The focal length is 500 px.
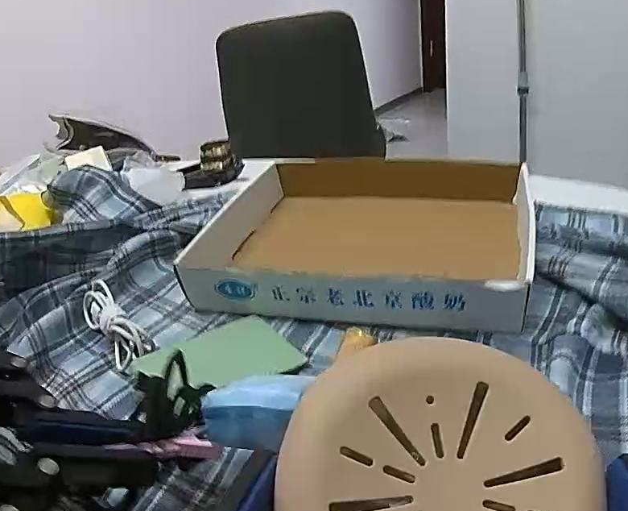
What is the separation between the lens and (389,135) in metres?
3.234

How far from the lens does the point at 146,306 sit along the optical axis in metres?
0.389

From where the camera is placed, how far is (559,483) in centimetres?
9.0

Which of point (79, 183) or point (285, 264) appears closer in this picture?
point (285, 264)

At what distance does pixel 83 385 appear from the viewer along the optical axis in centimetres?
31.1

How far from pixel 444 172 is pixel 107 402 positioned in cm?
32.6

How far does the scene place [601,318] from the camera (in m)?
0.268

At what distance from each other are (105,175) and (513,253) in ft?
1.355

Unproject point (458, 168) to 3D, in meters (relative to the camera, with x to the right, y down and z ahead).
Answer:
(0.123, -0.078, 0.417)

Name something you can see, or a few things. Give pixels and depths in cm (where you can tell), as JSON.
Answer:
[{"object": "tan round slotted disc", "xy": [444, 506], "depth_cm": 9.3}, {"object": "chair", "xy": [299, 87], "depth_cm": 118.9}, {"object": "open cardboard tray", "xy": [380, 240], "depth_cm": 40.1}, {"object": "hair ties", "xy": [171, 389]}]

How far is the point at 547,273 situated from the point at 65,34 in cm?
194.6

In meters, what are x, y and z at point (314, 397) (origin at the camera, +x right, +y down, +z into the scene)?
(-0.001, 0.033, 0.115)

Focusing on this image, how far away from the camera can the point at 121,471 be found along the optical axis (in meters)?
0.173

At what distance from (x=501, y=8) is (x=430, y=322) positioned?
4.232 feet

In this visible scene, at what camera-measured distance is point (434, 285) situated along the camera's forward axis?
0.919ft

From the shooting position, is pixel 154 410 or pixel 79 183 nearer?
pixel 154 410

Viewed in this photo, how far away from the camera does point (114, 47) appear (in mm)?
1819

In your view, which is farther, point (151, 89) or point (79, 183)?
point (151, 89)
